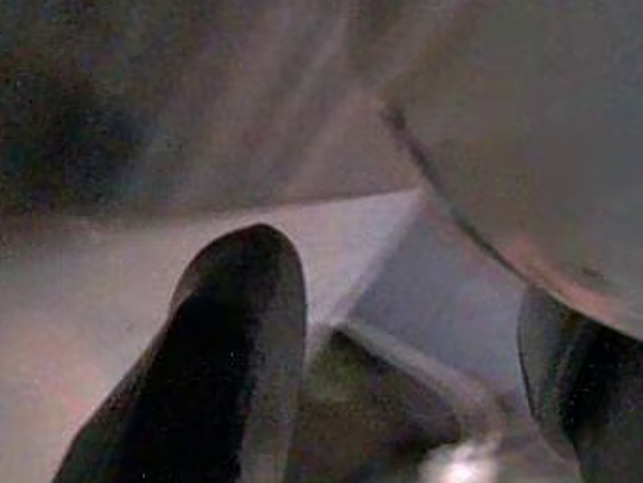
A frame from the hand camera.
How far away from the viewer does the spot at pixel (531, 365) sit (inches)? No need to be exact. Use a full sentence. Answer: From where the picture was taken, the spot at pixel (531, 365) is about 3 inches away.
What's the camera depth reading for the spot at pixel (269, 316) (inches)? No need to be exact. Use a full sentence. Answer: The spot at pixel (269, 316) lies at roughly 3 inches from the camera.
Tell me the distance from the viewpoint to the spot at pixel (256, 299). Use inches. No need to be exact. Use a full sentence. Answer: The depth of the spot at pixel (256, 299) is 3 inches.
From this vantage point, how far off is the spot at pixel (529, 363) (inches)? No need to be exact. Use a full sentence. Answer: The spot at pixel (529, 363) is at a depth of 3 inches.
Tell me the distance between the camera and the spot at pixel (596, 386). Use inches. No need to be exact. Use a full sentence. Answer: The spot at pixel (596, 386) has a depth from the camera of 3 inches.
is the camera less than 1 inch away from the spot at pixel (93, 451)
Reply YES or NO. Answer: NO
